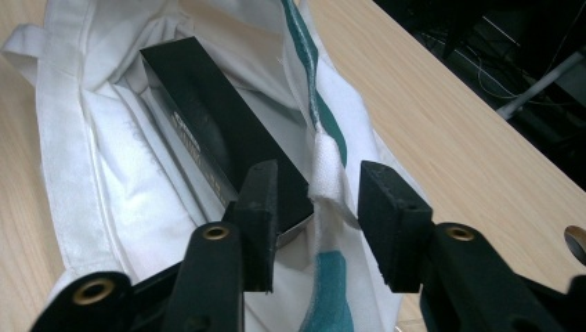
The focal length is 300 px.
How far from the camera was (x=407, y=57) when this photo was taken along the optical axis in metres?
0.426

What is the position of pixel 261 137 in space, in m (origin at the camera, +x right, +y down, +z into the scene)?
(-0.022, -0.020, 0.219)

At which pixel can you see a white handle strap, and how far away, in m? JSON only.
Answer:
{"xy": [326, 172], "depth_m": 0.108}

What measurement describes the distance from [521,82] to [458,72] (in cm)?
42.1

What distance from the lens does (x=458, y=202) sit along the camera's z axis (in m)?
0.311

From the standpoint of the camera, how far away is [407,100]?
37.7cm

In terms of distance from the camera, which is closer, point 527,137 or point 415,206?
point 415,206

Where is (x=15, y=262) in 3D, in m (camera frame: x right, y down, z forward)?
(-0.178, 0.062, 0.192)

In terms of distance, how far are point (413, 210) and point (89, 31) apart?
0.945 ft

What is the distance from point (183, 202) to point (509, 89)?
192.8 centimetres

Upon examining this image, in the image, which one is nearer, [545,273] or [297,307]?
[297,307]

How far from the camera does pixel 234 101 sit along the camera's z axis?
0.230 metres

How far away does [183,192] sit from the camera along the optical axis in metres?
0.223

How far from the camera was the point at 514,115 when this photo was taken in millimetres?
1498

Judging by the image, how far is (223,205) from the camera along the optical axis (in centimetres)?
23.1

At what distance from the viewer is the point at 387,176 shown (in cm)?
9.2

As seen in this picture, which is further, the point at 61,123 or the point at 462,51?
the point at 462,51

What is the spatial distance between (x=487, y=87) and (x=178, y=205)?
1.808 m
